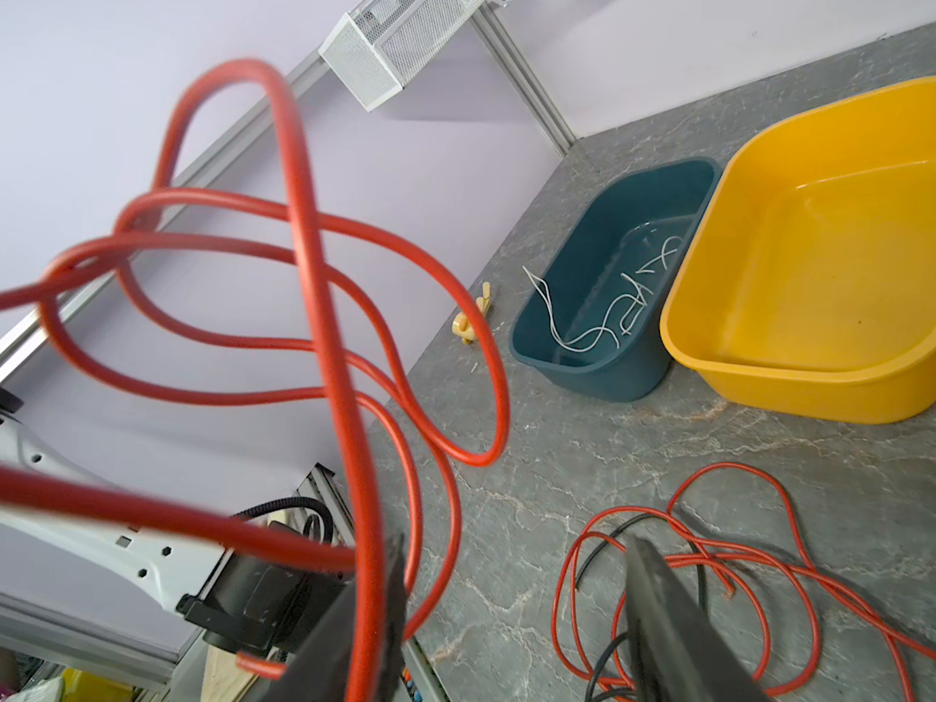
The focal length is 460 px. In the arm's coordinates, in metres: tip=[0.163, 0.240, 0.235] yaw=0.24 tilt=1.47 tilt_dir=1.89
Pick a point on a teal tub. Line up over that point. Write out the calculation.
Teal tub: at (582, 370)
Spot straight below the gripper: below the image
Offset right in the image ~ -0.049 m
Offset up in the image ~ 0.221 m
Image right, in the arm's axes = (cos(yaw), sin(yaw)) = (cos(0.24), sin(0.24)) = (0.971, 0.238)
Image up, in the arm's axes = (-sin(yaw), cos(yaw)) = (-0.238, 0.971)
Move = offset right * image right + offset up * image up = -0.049 * (0.971, 0.238) + 0.221 * (-0.238, 0.971) = (-0.100, 0.203) m
New position = tip + move = (0.163, 0.240) + (-0.100, 0.203) = (0.063, 0.443) m
Distance to move = sqrt((-0.100)**2 + 0.203**2) = 0.226 m
Already lined up (within 0.02 m)? 0.226 >= 0.02, so no
